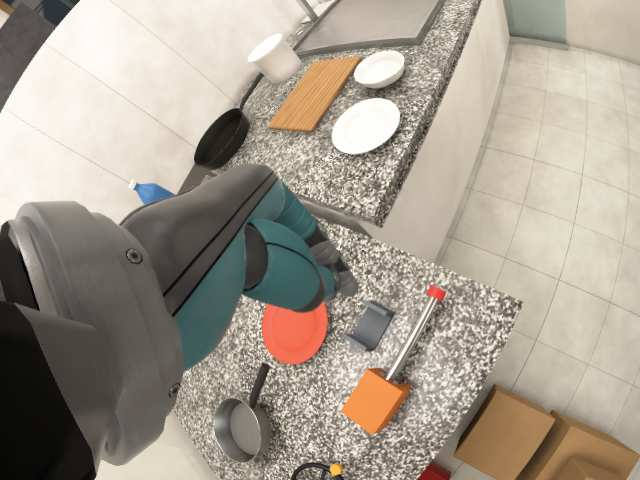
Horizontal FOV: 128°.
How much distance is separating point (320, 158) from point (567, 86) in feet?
6.033

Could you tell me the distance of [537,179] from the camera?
46.59 inches

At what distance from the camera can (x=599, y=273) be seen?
0.866 metres

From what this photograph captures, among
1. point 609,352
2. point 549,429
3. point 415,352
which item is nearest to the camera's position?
point 415,352

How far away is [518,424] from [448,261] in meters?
0.841

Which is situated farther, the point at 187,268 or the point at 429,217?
the point at 429,217

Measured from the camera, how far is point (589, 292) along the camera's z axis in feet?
2.867

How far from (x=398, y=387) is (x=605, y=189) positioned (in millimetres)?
1512

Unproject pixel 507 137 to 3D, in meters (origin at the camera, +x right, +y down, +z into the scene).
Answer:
(1.093, -0.598, 1.349)

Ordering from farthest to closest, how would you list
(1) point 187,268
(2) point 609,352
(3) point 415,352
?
(2) point 609,352, (3) point 415,352, (1) point 187,268

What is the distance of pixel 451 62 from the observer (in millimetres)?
686

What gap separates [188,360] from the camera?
6.1 centimetres

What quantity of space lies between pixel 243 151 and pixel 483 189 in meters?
1.210

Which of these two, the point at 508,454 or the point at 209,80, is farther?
the point at 209,80

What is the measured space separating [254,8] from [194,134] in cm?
75.2

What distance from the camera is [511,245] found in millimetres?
1173

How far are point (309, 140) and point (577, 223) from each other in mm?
1317

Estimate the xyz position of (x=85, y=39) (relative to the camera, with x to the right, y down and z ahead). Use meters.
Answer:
(-0.935, -0.800, 0.662)

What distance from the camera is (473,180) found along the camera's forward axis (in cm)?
139.4

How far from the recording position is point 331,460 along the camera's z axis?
19.62 inches

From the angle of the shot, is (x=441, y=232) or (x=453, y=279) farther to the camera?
(x=441, y=232)

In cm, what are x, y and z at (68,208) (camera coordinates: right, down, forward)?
(-5.1, -0.6, 4.2)

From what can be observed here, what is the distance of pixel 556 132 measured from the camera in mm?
1174
